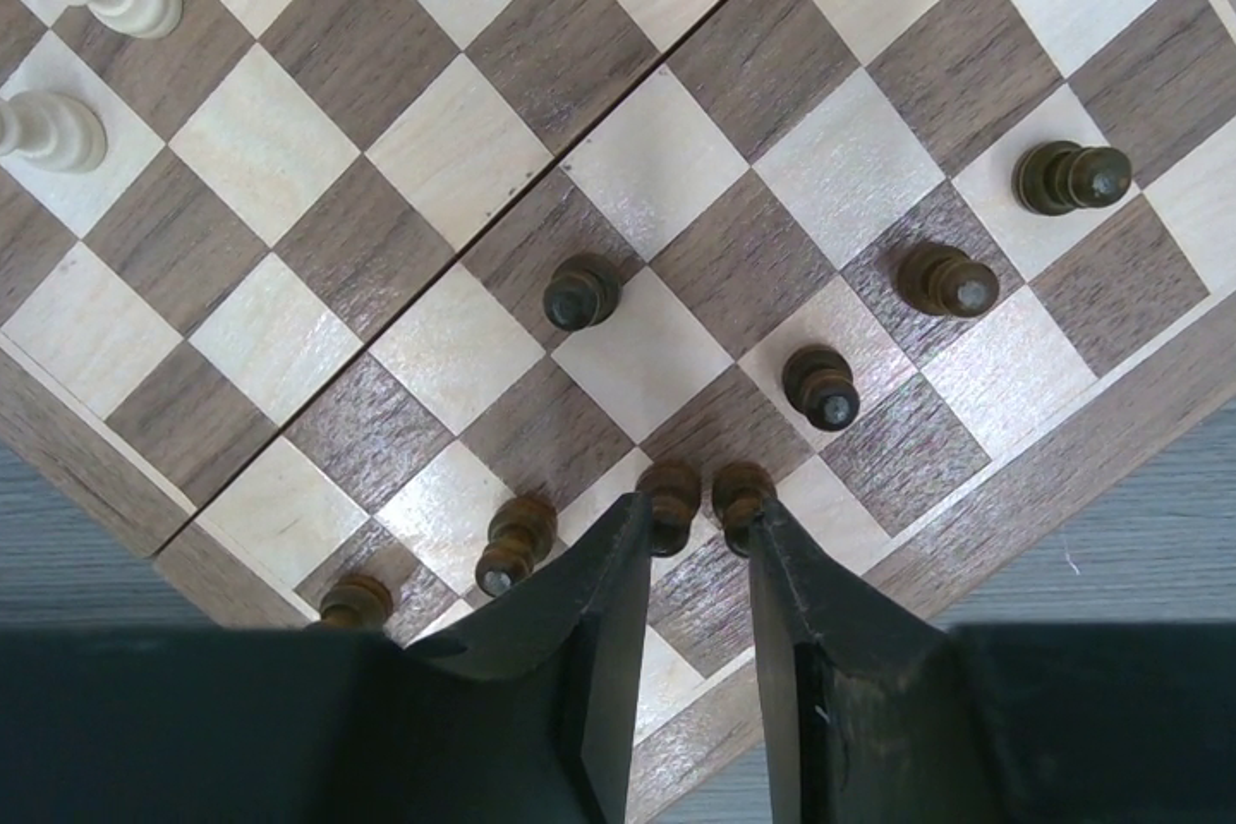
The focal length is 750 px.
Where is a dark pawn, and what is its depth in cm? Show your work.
Location: (1070, 179)
Edges: (1073, 143), (1073, 210)
Size in the image = 210 - 143 = 67 px
Physical size ≈ 1.3 cm
Depth = focal length · physical size / size in the image = 750 · 1.3 / 67 = 14.6 cm
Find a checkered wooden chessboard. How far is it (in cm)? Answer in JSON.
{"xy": [302, 369], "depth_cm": 17.1}
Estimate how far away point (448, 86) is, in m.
0.155
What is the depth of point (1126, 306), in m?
0.168
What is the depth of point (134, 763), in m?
0.030
